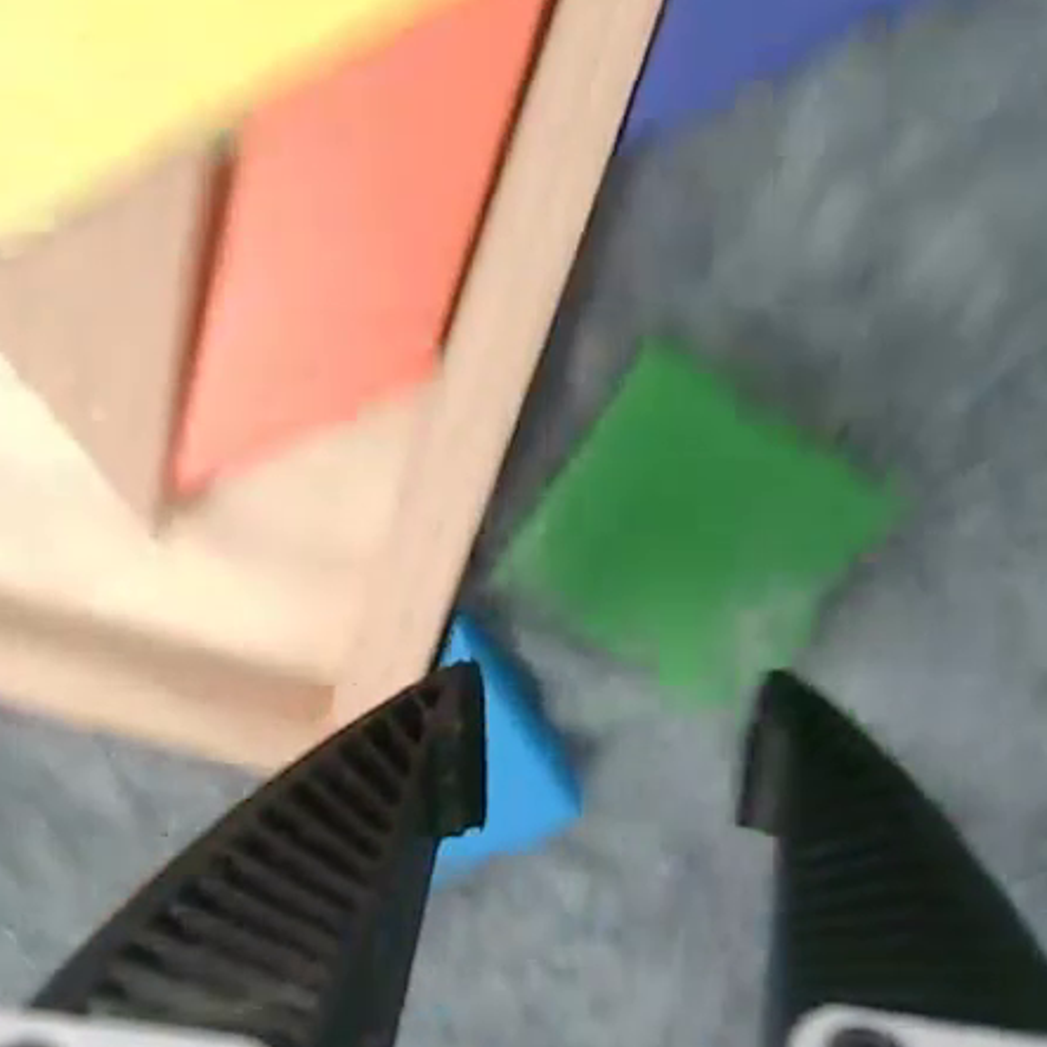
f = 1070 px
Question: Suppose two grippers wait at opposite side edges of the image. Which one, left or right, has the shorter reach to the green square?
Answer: right

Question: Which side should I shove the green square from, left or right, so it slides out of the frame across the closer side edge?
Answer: left

